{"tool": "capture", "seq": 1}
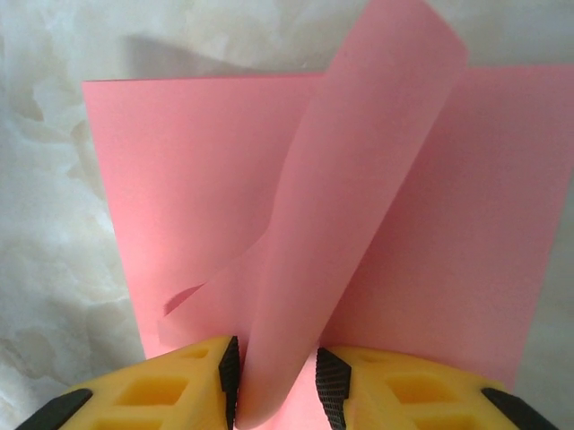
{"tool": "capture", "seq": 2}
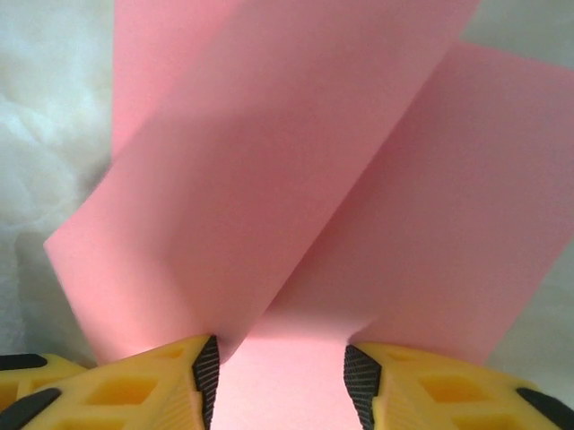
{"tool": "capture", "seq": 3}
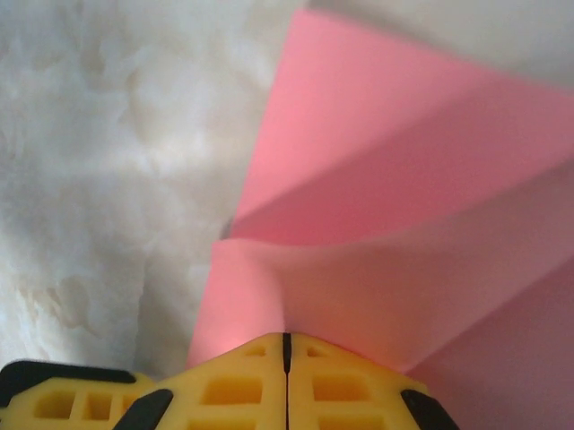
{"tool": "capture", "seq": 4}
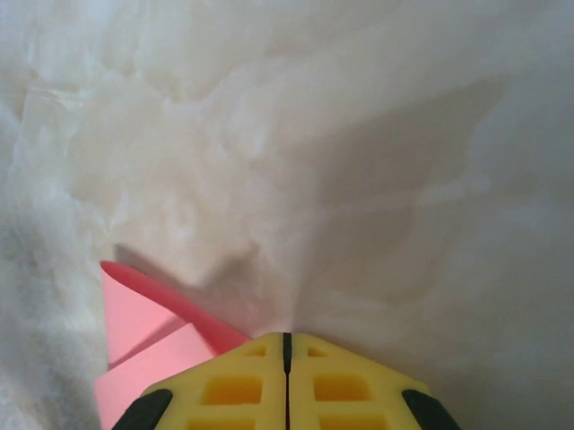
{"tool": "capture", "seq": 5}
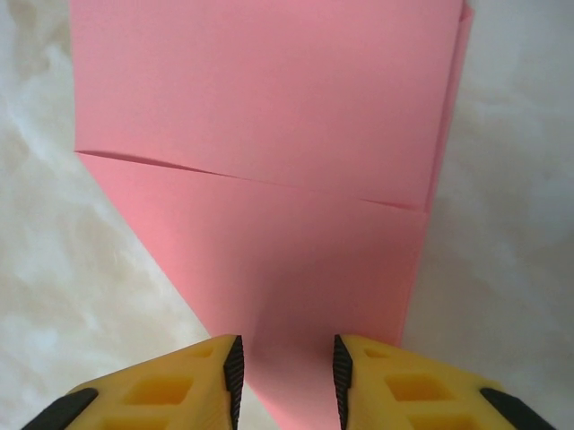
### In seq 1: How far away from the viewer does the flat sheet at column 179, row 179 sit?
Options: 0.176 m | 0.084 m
0.084 m

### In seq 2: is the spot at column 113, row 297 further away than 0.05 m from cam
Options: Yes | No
Yes

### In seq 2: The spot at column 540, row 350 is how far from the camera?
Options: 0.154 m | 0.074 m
0.074 m

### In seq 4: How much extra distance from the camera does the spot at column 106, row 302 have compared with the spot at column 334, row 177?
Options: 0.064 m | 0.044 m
0.064 m

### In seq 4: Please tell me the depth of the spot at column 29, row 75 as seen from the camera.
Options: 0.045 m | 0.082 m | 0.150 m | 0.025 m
0.150 m

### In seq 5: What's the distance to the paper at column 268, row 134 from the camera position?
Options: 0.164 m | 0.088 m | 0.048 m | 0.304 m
0.088 m

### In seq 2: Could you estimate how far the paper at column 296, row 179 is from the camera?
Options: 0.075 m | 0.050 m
0.075 m

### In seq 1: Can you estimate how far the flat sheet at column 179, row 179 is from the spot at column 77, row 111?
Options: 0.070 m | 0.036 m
0.036 m

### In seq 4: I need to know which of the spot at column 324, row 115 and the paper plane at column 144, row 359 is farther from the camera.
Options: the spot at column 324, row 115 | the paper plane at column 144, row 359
the paper plane at column 144, row 359

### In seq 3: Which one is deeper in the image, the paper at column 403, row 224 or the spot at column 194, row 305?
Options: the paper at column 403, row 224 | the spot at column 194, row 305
the spot at column 194, row 305

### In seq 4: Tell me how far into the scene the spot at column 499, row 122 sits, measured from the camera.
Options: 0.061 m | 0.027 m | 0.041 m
0.061 m

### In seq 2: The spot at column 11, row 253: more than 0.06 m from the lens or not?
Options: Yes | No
Yes

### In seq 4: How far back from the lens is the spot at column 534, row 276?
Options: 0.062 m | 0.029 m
0.062 m

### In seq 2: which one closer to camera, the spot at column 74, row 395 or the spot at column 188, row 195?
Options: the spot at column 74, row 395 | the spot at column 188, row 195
the spot at column 74, row 395

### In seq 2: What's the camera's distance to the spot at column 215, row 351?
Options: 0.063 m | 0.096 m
0.096 m

